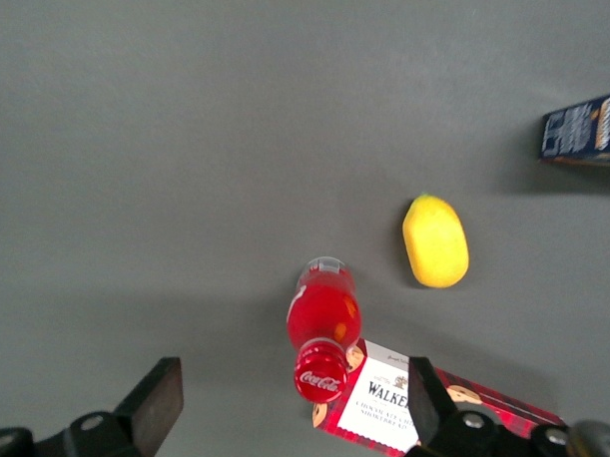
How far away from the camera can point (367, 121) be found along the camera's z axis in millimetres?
354

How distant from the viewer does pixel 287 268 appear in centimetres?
37.5

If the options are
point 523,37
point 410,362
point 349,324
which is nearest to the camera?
point 410,362

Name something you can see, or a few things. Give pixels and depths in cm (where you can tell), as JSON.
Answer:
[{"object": "coke bottle", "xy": [322, 339]}, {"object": "cookie box", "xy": [385, 402], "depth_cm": 33.8}]

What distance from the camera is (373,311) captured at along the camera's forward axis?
1.240 ft

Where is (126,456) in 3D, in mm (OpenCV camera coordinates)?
(-36, 46, 77)

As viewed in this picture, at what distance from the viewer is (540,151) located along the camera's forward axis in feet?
1.154

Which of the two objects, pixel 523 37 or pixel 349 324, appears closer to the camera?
pixel 349 324

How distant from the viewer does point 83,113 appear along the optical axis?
0.362 meters

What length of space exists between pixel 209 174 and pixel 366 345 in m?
0.222

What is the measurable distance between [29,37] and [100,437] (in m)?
0.398

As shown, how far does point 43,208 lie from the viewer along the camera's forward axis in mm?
375

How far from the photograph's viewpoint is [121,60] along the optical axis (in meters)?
0.354

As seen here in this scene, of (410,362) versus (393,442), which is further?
(393,442)

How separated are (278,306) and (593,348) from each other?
31.9 centimetres

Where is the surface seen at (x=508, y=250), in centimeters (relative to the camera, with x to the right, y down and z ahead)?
(19.7, 2.2, 36.6)

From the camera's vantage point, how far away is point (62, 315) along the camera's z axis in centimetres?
39.0

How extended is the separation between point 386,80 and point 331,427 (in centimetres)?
31.8
